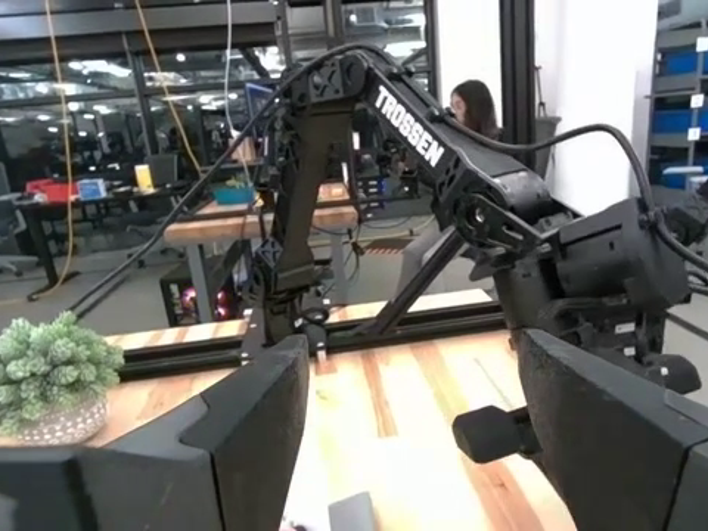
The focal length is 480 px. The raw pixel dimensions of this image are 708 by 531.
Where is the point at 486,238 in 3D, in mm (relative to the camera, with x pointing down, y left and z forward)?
(-21, -101, 362)

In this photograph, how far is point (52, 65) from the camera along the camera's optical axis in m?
4.429

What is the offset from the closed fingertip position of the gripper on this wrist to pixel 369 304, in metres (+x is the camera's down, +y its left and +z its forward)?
(0.052, -0.016, 0.768)

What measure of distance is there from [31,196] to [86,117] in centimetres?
88.4

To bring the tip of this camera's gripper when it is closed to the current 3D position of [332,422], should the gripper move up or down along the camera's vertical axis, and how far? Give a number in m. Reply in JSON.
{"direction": "down", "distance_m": 0.158}

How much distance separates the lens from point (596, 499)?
0.075 metres

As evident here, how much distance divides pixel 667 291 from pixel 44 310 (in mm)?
4390

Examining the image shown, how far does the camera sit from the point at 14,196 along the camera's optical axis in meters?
4.518

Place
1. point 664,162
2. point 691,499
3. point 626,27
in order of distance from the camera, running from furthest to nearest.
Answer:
point 664,162 > point 626,27 > point 691,499

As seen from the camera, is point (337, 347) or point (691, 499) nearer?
point (691, 499)

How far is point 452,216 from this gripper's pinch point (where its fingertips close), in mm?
288

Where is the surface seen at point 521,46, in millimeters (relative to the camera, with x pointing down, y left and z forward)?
(-287, -219, 618)

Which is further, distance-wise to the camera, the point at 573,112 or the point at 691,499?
the point at 573,112

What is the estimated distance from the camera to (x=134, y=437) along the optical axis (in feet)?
0.203

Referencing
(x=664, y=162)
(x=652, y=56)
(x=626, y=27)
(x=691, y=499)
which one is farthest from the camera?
(x=664, y=162)

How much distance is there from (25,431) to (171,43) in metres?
4.696

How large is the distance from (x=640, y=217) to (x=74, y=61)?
5.263 m

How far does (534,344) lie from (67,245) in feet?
17.078

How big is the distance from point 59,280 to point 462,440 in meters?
4.891

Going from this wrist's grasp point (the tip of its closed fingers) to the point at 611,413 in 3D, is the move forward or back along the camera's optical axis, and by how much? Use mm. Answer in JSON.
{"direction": "back", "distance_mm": 39}

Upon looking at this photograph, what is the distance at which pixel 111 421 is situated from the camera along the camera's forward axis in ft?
1.932

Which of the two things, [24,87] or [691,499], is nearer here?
[691,499]

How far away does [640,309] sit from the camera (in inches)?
11.88

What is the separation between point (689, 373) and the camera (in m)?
0.359

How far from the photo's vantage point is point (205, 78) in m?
4.507

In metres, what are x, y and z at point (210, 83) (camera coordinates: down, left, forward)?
(-1.706, 1.343, 4.514)

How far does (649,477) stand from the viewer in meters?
0.062
